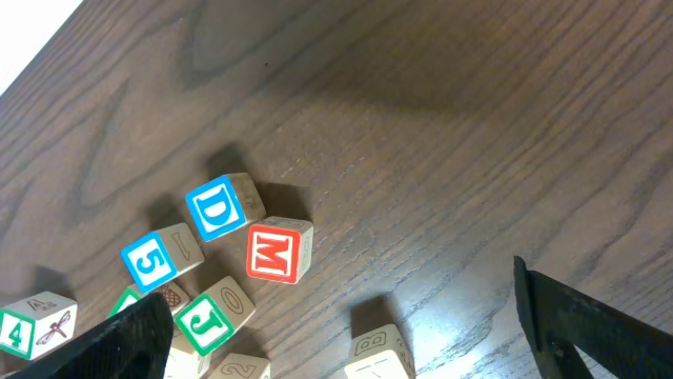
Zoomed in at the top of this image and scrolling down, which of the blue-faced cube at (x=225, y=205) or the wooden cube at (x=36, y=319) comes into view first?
the blue-faced cube
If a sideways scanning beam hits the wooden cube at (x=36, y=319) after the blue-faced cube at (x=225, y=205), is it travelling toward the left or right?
left
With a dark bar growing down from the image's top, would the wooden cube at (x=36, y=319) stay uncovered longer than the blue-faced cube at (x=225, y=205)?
yes
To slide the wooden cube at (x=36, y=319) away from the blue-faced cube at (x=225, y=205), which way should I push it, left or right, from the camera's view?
left
